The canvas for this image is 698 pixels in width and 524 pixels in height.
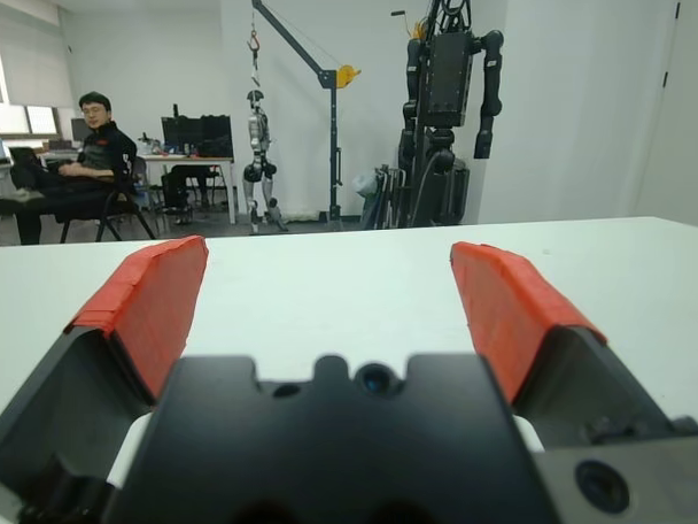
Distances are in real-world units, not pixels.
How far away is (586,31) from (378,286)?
8.509ft

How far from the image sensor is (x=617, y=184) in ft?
8.01

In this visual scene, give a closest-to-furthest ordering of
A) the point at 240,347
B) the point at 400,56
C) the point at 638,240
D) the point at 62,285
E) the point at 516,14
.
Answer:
1. the point at 240,347
2. the point at 62,285
3. the point at 638,240
4. the point at 516,14
5. the point at 400,56

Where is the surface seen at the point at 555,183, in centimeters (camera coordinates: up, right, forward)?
(52.7, 138.7, 243.5)

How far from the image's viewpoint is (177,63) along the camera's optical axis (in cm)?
367.0

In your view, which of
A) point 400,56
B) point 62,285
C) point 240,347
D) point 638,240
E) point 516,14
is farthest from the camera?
point 400,56

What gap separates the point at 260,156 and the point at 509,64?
1.91m

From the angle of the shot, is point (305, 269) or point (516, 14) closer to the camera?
point (305, 269)

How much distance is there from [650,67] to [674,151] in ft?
1.77

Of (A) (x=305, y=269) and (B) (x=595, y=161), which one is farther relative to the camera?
(B) (x=595, y=161)

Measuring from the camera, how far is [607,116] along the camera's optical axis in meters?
2.31

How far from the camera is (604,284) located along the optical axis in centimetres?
46.7

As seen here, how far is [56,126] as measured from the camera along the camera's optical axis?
4023 millimetres

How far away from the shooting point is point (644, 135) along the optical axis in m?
2.35

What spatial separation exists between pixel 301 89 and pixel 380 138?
81.5 centimetres

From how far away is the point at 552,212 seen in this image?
249.5 cm

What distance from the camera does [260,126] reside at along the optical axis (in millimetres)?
2941

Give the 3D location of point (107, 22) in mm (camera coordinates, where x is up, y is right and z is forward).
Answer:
(2478, -2497, 3506)

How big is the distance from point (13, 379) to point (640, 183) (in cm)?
320.6

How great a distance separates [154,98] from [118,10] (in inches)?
33.72

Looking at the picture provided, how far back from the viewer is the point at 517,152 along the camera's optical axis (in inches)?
93.70

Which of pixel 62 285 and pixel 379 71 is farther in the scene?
pixel 379 71

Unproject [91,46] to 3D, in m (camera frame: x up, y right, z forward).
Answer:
(2.267, -2.709, 3.552)
